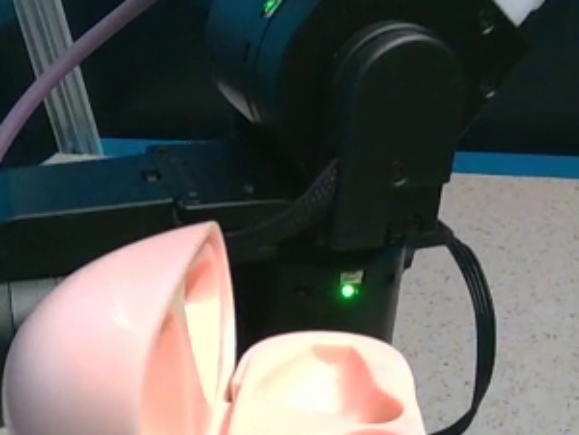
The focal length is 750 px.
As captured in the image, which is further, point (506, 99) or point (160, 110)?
point (160, 110)

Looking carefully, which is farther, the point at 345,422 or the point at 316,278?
the point at 316,278

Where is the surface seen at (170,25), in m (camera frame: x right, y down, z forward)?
(-0.132, -0.213, 0.845)

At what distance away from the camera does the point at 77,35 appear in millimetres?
896

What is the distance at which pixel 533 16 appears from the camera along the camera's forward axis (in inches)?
26.96

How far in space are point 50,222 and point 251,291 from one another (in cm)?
6.2

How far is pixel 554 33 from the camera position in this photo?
68.4 centimetres

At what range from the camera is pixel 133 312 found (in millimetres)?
63

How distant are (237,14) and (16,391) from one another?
16.4 centimetres

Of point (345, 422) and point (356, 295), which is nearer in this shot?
point (345, 422)

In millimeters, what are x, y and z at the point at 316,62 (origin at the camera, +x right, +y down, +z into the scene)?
(7, -37, 180)

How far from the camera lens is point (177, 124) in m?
0.910

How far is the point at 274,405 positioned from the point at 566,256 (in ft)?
1.761

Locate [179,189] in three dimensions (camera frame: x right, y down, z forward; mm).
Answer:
(-29, -7, 202)

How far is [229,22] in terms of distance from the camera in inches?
8.31

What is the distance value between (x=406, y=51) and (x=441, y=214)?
49.4 centimetres

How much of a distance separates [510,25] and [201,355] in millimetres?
148

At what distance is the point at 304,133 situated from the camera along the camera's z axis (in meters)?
0.186

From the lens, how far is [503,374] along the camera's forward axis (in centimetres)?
46.5

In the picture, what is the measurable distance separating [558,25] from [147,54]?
1.495 ft

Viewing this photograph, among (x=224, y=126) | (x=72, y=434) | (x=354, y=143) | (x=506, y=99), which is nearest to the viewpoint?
(x=72, y=434)

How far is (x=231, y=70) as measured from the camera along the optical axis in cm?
20.8

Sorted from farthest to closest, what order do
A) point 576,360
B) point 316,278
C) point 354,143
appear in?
point 576,360, point 316,278, point 354,143
